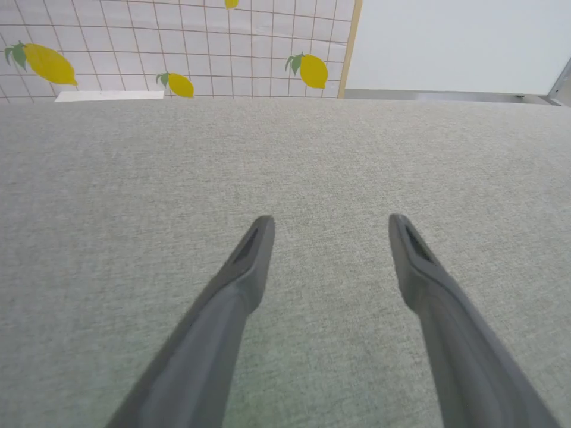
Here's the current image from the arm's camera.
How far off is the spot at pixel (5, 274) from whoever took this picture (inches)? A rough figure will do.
5
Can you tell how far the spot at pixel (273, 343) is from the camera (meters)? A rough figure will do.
0.12
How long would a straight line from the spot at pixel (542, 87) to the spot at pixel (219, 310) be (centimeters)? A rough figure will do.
178
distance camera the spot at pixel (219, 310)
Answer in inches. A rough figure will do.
3
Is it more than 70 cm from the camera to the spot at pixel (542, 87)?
Yes.
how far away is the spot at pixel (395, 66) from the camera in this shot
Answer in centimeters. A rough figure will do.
99
